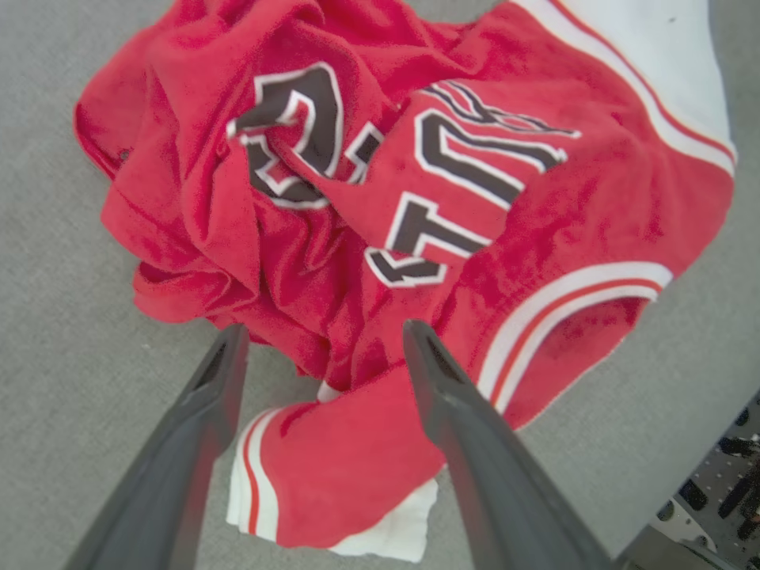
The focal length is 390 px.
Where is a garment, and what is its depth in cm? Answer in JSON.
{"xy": [379, 167], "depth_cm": 12.4}
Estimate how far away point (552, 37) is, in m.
0.174
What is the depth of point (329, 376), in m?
0.160
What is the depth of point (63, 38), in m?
0.198
